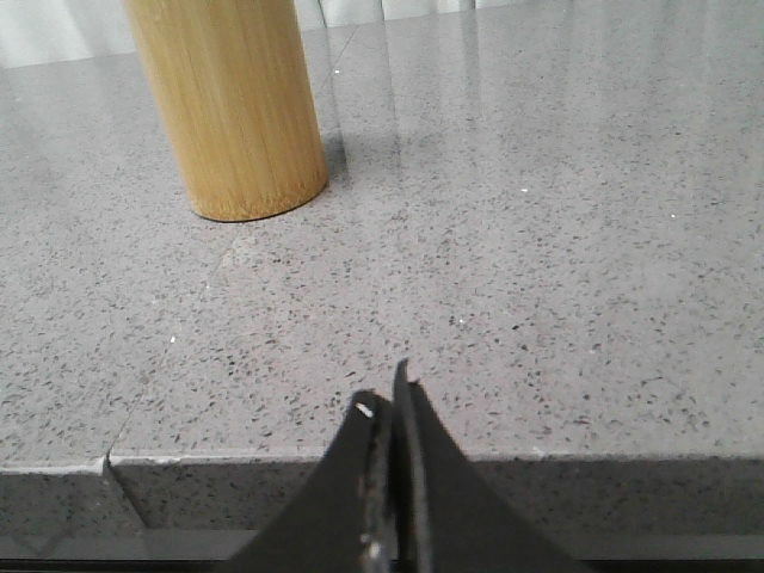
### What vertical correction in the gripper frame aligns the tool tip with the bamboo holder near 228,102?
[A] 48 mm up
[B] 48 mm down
A

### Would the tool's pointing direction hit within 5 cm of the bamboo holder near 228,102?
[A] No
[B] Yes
A

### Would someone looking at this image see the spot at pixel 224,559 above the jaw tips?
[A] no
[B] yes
A

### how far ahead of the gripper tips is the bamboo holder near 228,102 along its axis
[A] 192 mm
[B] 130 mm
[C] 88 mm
A

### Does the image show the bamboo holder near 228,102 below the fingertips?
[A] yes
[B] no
B

